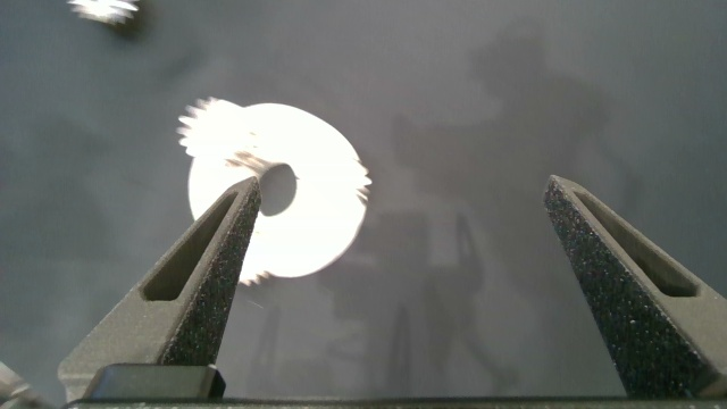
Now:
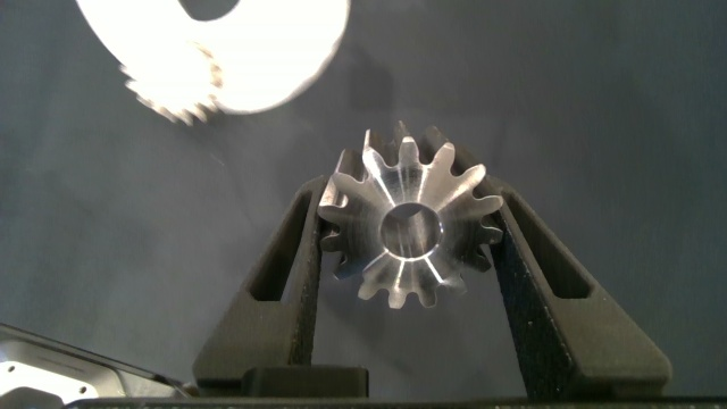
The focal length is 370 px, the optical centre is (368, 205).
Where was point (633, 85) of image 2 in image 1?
[568, 267]
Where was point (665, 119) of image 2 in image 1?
hidden
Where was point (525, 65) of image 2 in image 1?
[480, 245]
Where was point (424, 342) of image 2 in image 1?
out of view
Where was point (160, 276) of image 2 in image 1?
hidden
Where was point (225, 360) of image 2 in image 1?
on the gripper
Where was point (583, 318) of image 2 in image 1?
on the gripper
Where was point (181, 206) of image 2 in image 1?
hidden
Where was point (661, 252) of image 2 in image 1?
out of view
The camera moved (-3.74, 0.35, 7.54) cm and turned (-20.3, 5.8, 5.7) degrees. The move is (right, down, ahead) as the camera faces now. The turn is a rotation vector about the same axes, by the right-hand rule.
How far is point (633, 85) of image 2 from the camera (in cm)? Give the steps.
In image 1: (568, 267)
Lens distortion: small
Corrected for the turn = (568, 267) rotated by (20.3, -5.8, -5.7) degrees = (522, 117)
Disparity in x = 522 − 633 = -111 px
Pixels from centre = 522 − 368 = 154 px
Depth = (focal length × move right − pixels from centre × move ahead) ÷ disparity = (370 × (-3.74) − 154 × 7.54) ÷ (-111) = (-1383.8 − 1161.16) ÷ (-111) = -2544.96 ÷ (-111) = 22.9 cm
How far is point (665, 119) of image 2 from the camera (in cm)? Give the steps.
In image 1: hidden, so can't triangulate
Depth ≈ 23.7 cm
